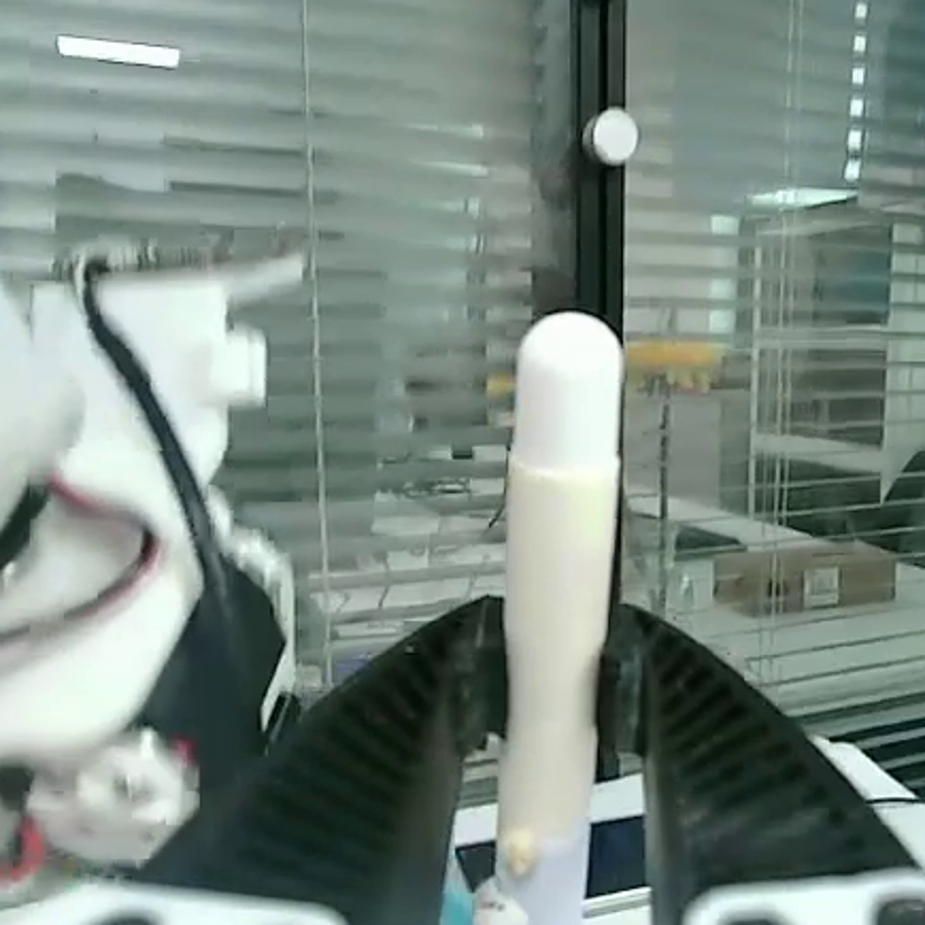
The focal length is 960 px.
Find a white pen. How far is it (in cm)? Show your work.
Pixel: (566, 422)
Opposite edges: (508, 651), (599, 658)
Size in the image = √((599 − 508)² + (658 − 651)²) = 91 px
True size ≈ 1.2 cm
Depth = focal length × true size ÷ size in the image = 960 × 1.2 ÷ 91 = 12.7 cm
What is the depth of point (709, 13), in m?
0.68
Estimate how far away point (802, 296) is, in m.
0.76
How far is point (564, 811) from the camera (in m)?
0.14
